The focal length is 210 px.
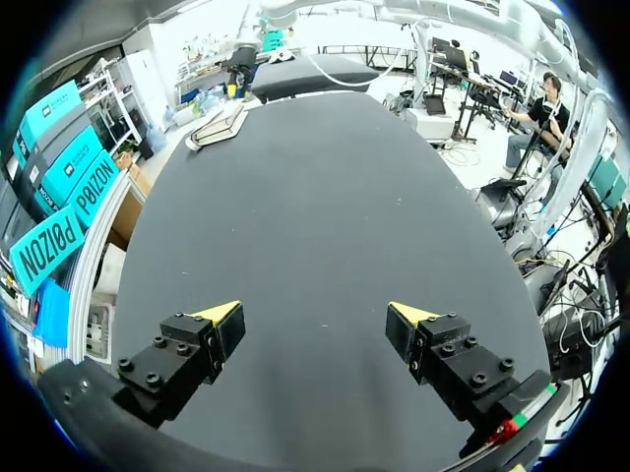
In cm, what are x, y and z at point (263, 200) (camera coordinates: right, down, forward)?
(-8.7, -5.8, 34.4)

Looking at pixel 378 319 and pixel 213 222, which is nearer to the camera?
pixel 378 319

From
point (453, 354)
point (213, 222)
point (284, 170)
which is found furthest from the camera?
point (284, 170)

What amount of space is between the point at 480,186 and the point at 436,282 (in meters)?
1.76

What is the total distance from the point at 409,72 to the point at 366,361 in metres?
5.52

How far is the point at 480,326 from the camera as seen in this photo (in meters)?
0.18

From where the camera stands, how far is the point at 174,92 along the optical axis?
2.84m

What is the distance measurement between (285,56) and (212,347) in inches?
85.00

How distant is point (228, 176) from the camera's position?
401 millimetres

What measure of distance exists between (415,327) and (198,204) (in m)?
0.41

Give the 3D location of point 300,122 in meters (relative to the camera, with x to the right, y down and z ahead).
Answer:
(-0.038, -0.304, 0.508)

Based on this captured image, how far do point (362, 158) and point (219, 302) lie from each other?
13.88 inches

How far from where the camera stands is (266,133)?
0.49 meters

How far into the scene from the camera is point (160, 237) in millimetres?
327

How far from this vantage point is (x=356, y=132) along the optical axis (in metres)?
0.45

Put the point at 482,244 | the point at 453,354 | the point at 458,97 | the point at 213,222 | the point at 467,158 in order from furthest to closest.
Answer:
1. the point at 458,97
2. the point at 467,158
3. the point at 213,222
4. the point at 482,244
5. the point at 453,354

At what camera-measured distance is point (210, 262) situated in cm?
28.4

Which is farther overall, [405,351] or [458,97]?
[458,97]

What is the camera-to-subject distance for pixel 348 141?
42.7cm

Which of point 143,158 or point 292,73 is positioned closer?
point 292,73

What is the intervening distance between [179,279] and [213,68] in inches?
181.79

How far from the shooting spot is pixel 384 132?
0.44 m

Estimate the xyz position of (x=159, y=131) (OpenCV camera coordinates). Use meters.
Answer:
(-2.585, -1.724, 2.444)
